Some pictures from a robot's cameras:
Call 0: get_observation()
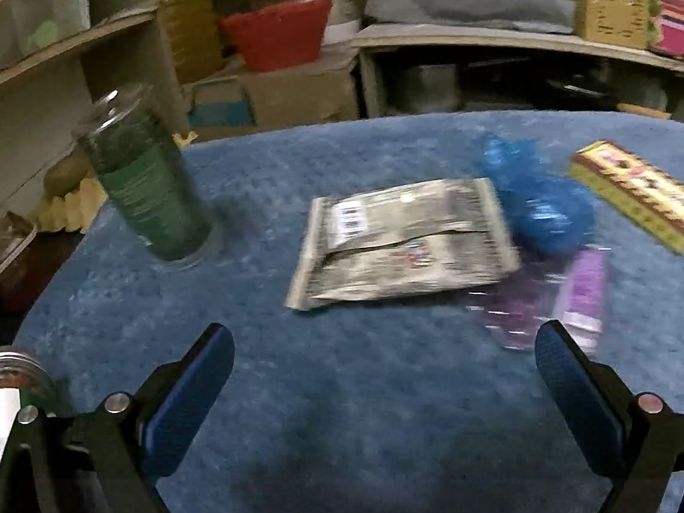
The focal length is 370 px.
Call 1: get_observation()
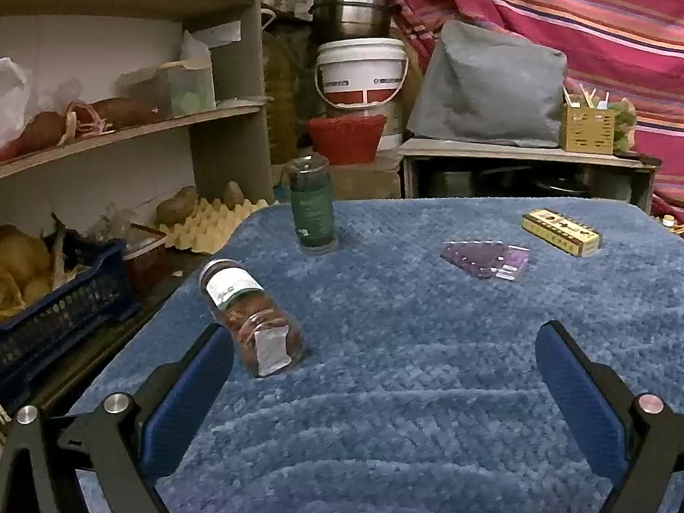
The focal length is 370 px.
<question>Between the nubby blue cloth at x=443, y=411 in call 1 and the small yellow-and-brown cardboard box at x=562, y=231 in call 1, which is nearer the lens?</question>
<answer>The closer one is the nubby blue cloth.</answer>
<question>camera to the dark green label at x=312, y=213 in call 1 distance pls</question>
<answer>Maybe 0.470 meters.</answer>
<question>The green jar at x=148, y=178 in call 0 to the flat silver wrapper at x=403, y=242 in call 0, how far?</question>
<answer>Roughly 0.153 meters.</answer>
